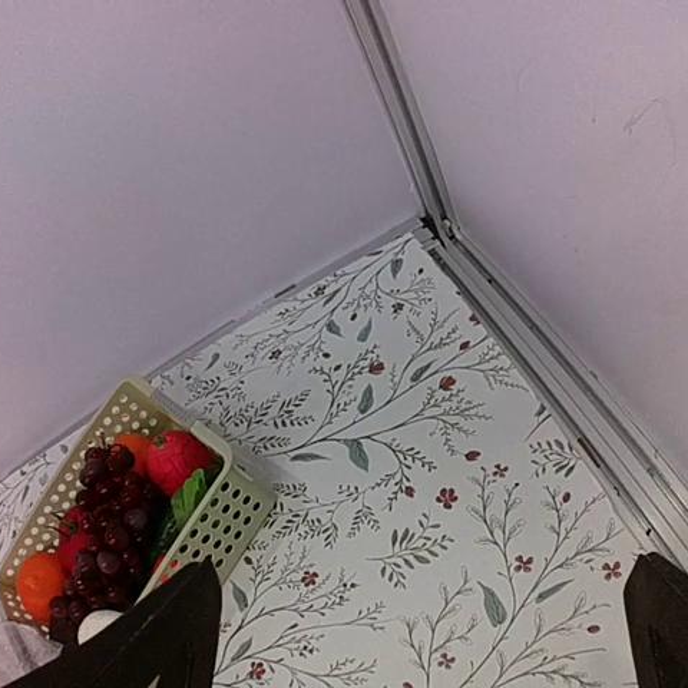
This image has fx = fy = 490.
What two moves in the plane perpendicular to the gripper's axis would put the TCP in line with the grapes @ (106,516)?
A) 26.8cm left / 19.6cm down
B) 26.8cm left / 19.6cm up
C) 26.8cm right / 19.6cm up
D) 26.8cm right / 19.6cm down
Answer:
A
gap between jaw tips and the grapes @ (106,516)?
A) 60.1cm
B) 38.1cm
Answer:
B
